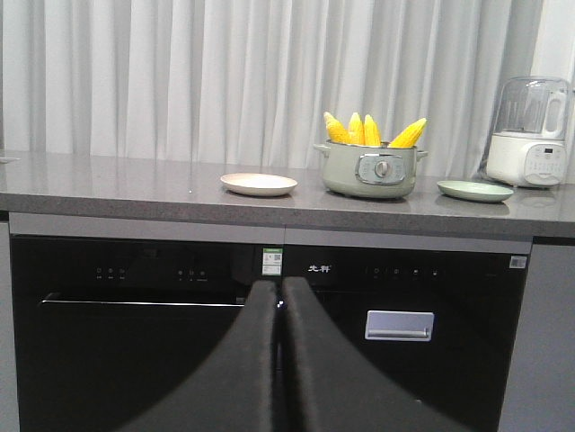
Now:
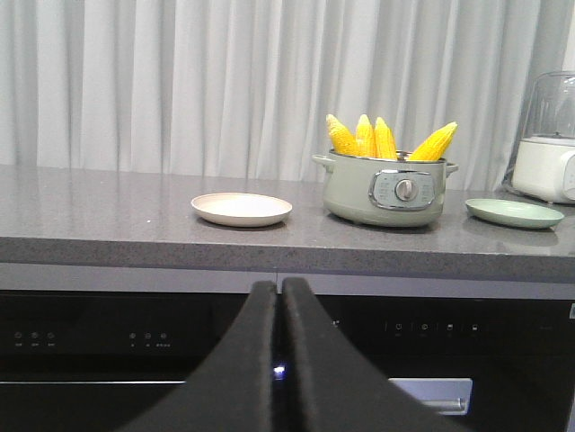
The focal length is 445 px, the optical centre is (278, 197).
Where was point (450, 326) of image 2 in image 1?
[416, 271]
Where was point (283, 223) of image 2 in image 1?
[290, 195]
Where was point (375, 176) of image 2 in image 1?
[359, 159]
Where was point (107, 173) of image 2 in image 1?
[147, 161]
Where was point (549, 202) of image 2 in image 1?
[514, 185]
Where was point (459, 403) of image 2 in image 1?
[425, 332]
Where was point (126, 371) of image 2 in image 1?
[174, 299]
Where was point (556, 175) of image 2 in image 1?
[519, 163]
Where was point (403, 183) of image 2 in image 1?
[381, 163]
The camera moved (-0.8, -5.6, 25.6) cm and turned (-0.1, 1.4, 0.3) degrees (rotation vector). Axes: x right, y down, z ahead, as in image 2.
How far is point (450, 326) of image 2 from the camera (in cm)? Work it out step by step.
Match in image 1: (416, 271)
Lens distortion: small
With the camera's turn undone = (416, 271) rotated by (0.1, -1.4, -0.3) degrees = (405, 269)
Disparity in y = 269 - 326 = -57 px
Pixels from centre = 269 - 197 = 72 px
Depth = (focal length * move down - pixels from centre * move ahead) / disparity = (445 * (-5.6) - 72 * 25.6) / (-57) = (-2492 - 1843.2) / (-57) = -4335.2 / (-57) = 76.1 cm
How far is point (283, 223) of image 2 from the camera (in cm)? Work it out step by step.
Match in image 1: (290, 195)
Lens distortion: small
With the camera's turn undone = (290, 195) rotated by (0.1, -1.4, -0.3) degrees = (279, 194)
Disparity in y = 194 - 223 = -29 px
Pixels from centre = 194 - 197 = -3 px
Depth = (focal length * move down - pixels from centre * move ahead) / disparity = (445 * (-5.6) - (-3) * 25.6) / (-29) = (-2492 - (-76.8)) / (-29) = -2415.2 / (-29) = 83.3 cm
